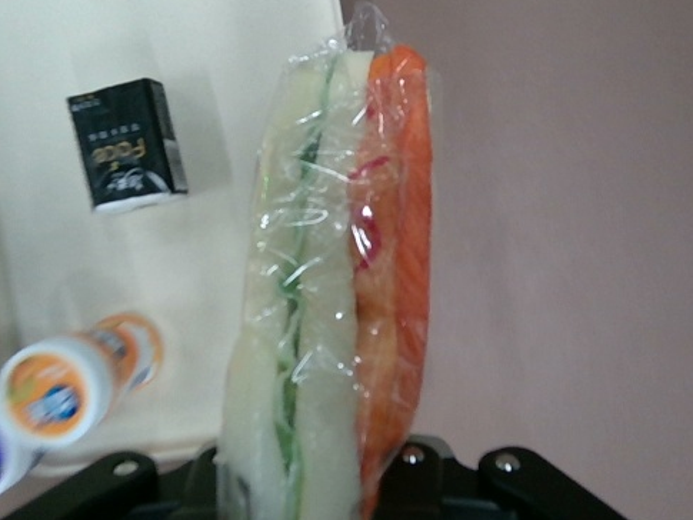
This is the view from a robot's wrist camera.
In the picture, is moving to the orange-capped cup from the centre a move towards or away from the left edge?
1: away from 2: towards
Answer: 2
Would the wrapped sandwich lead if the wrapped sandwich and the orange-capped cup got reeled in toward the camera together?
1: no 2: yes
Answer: 2
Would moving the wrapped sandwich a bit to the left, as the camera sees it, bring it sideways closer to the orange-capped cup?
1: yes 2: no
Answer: 1
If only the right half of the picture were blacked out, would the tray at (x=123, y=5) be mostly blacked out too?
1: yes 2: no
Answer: 2
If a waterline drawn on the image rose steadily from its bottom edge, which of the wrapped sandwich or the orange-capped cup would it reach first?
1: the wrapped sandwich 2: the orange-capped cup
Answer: 2
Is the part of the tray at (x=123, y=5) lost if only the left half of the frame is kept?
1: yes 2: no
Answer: 2
